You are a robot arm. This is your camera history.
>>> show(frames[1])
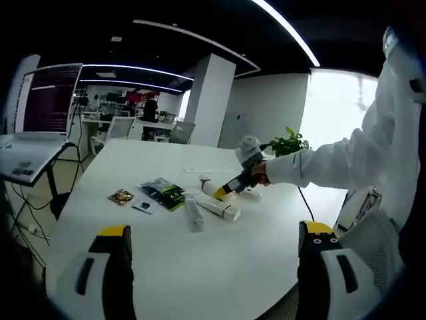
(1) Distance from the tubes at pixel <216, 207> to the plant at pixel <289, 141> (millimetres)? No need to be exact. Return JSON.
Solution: {"estimate_mm": 944}
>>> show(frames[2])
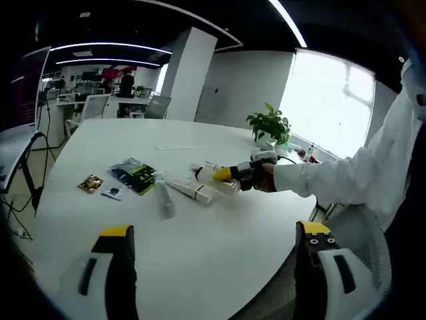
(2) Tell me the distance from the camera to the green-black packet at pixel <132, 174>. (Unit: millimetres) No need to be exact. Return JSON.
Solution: {"estimate_mm": 344}
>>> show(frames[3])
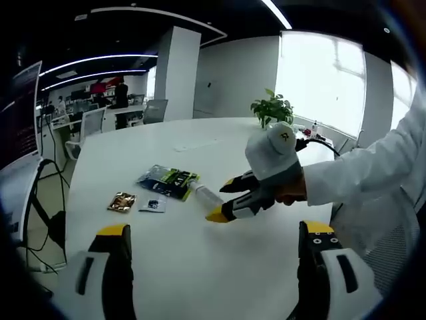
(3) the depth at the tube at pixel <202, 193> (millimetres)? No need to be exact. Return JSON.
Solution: {"estimate_mm": 306}
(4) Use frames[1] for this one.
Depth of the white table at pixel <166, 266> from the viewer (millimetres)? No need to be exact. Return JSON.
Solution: {"estimate_mm": 176}
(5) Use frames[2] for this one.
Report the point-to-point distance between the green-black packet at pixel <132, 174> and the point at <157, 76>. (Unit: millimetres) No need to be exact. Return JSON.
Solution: {"estimate_mm": 6155}
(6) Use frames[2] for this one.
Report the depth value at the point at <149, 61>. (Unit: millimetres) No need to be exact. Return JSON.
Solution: {"estimate_mm": 4263}
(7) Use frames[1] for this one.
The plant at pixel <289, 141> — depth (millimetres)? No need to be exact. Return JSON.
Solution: {"estimate_mm": 1034}
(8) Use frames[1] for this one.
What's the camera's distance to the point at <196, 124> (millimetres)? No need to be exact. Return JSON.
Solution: {"estimate_mm": 2981}
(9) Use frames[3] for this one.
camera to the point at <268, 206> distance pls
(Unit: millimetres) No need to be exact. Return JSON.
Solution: {"estimate_mm": 202}
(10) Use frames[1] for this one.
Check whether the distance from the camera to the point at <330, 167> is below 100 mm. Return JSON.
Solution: {"estimate": false}
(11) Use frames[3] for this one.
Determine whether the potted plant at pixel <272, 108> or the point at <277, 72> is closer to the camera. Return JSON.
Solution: {"estimate": "potted plant at pixel <272, 108>"}
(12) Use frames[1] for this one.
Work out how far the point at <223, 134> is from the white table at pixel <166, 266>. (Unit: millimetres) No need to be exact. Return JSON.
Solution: {"estimate_mm": 4258}
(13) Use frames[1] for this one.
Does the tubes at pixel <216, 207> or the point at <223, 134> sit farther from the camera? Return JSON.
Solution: {"estimate": "point at <223, 134>"}
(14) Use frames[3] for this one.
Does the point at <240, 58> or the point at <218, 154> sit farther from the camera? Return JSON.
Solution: {"estimate": "point at <240, 58>"}
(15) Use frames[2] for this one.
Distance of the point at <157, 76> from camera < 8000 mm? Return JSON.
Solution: {"estimate": true}
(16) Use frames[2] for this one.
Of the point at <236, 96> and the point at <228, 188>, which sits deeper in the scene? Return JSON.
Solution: {"estimate": "point at <236, 96>"}
